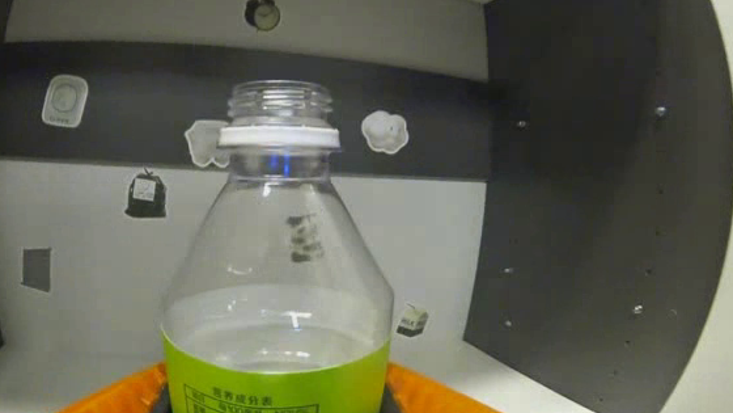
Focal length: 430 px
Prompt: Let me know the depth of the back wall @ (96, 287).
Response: 28.1 cm

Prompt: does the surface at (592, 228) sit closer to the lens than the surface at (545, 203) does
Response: yes

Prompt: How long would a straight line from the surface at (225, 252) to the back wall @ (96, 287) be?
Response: 26.3 cm

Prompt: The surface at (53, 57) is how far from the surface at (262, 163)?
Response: 28.9 cm

